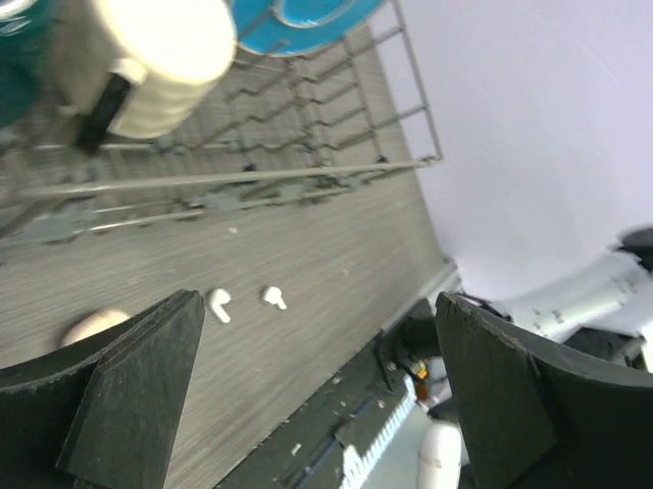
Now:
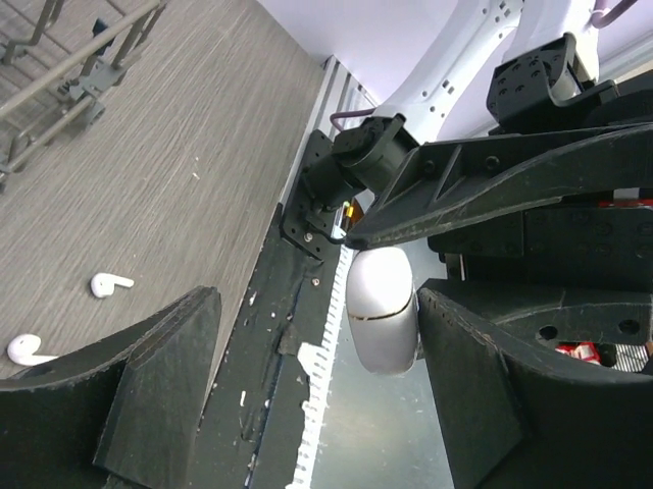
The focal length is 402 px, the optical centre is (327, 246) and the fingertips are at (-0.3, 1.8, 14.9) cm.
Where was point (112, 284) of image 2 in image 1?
[277, 299]
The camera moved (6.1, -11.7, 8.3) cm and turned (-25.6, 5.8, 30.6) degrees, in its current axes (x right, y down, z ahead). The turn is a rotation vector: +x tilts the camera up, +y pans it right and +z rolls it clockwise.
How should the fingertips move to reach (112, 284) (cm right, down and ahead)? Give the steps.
In image 1: (277, 299)
Lens distortion: small
Without the rotation = (277, 299) rotated by (25.6, -5.8, -30.6) degrees = (221, 154)
Disparity in y = 154 - 284 = -130 px
Pixels from centre = 154 - 246 = -92 px
Depth = (focal length × move down - pixels from centre × move ahead) / disparity = (402 × (-11.7) - (-92) × 8.3) / (-130) = (-4703.4 - (-763.6)) / (-130) = -3939.8 / (-130) = 30.3 cm
Right of the camera ≈ -16.4 cm
Down from the camera ≈ 2.9 cm
Offset = (right, down, depth) - fingertips = (-16.4, 2.9, 30.3) - (-0.3, 1.8, 14.9) = (-16.1, 1.1, 15.4) cm
Between the fingers? no
